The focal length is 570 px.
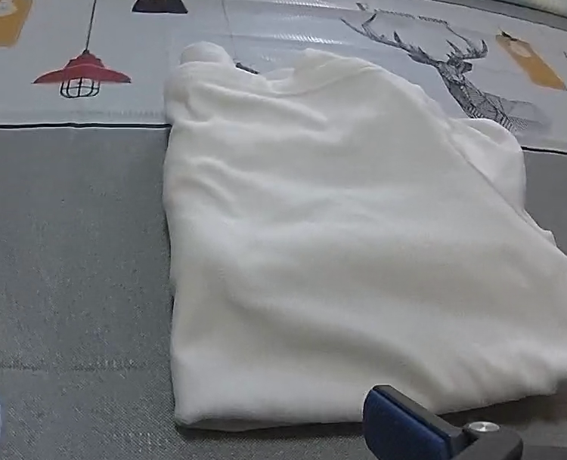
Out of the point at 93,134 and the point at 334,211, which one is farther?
the point at 93,134

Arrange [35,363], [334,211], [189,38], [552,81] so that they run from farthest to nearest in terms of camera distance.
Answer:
[552,81] > [189,38] > [334,211] > [35,363]

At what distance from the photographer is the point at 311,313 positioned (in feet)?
0.85

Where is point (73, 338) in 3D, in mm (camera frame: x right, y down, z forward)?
(-98, 51, 248)

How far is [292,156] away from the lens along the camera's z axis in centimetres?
31.2

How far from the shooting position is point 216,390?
23.3cm

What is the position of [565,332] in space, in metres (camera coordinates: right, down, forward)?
(0.158, 0.053, 0.280)

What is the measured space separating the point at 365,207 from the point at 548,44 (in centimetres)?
53.7

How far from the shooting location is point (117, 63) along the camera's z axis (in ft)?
1.39

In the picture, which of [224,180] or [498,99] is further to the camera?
[498,99]

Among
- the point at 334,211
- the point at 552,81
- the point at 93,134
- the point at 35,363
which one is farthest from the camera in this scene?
the point at 552,81

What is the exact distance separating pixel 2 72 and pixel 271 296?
0.979 ft

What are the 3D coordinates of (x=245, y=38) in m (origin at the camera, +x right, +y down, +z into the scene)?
(-0.031, -0.175, 0.494)

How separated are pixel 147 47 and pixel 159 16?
0.246 feet

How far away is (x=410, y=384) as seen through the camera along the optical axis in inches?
10.00

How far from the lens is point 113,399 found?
0.23 m

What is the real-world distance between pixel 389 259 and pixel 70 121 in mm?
231

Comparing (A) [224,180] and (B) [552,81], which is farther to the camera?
(B) [552,81]

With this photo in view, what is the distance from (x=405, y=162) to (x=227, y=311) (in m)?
0.14

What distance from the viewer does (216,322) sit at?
0.25m

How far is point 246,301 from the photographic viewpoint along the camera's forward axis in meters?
0.26

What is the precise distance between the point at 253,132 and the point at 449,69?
301mm

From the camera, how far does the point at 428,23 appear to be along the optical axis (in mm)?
614
